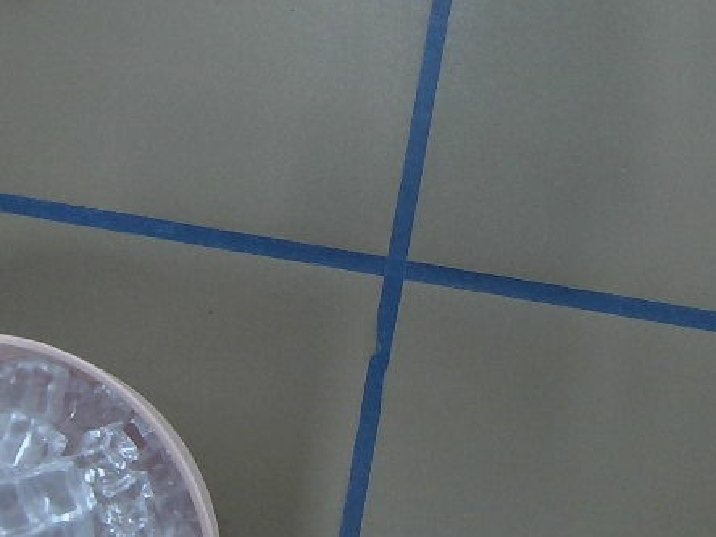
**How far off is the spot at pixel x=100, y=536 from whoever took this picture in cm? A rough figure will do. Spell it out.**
thirty-two centimetres

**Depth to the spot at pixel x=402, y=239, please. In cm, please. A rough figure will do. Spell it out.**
thirty-eight centimetres

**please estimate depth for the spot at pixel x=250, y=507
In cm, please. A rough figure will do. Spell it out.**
thirty-seven centimetres

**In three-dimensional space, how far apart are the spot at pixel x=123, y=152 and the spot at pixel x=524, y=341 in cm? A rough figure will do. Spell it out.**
twenty-three centimetres

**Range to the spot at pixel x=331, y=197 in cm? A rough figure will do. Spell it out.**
thirty-nine centimetres

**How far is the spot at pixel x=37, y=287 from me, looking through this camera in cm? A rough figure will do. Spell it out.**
thirty-nine centimetres

